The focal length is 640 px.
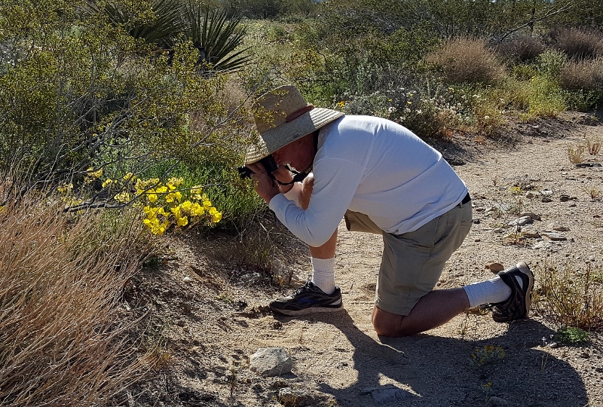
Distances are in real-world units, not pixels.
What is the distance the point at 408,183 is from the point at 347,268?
1.49m

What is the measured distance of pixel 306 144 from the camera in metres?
3.04

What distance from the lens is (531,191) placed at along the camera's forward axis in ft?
19.7

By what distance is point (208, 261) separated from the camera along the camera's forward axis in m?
4.02

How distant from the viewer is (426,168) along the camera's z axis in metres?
3.12

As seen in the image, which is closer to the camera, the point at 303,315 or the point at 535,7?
the point at 303,315

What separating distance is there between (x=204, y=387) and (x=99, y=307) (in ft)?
2.12

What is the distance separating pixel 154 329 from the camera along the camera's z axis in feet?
9.66

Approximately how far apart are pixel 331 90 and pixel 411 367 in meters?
6.44

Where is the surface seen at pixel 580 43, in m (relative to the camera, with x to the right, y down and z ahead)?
(6.28, -3.61, 14.45)

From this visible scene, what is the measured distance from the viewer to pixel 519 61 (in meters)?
13.6

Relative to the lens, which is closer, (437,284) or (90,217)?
(90,217)

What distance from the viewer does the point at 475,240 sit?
4859 mm

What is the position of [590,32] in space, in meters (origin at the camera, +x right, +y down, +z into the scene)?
(7.00, -4.15, 15.52)

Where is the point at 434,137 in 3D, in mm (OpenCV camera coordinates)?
(1690, -838, 8141)

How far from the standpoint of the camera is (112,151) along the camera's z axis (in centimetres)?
456

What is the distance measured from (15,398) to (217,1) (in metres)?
21.8

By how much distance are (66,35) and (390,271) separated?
2618mm

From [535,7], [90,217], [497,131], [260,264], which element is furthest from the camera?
[535,7]

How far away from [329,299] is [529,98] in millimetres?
7947

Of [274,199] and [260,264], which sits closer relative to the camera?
[274,199]

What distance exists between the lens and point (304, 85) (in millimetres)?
9055

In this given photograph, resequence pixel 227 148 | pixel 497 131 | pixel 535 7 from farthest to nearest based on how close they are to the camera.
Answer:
pixel 535 7
pixel 497 131
pixel 227 148
